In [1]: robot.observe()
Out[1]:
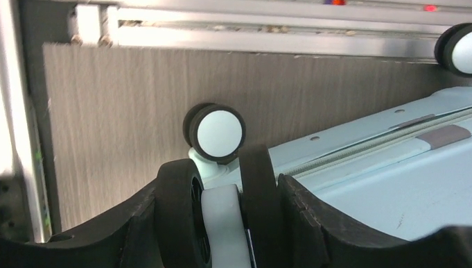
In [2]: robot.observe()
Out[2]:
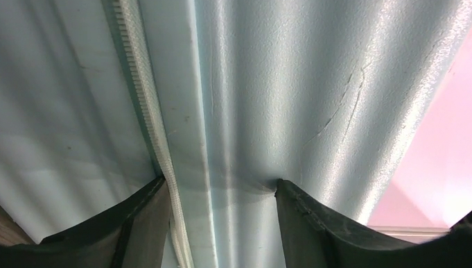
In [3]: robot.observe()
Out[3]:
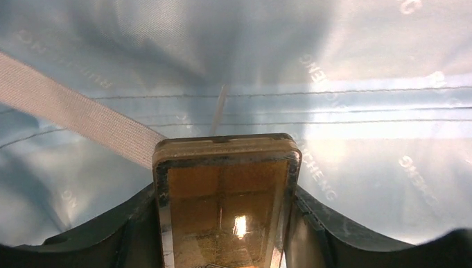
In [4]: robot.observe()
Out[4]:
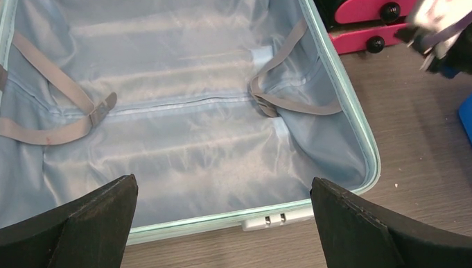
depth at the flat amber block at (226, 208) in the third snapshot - 11 centimeters
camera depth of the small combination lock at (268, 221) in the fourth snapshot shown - 32 centimeters
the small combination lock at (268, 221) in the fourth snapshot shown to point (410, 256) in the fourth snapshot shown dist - 26 centimeters
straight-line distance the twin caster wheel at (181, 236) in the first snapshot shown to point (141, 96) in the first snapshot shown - 23 centimeters
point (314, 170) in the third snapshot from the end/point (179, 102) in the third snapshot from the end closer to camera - Point (179, 102) in the third snapshot from the end
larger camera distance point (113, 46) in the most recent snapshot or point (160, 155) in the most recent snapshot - Point (113, 46) in the most recent snapshot
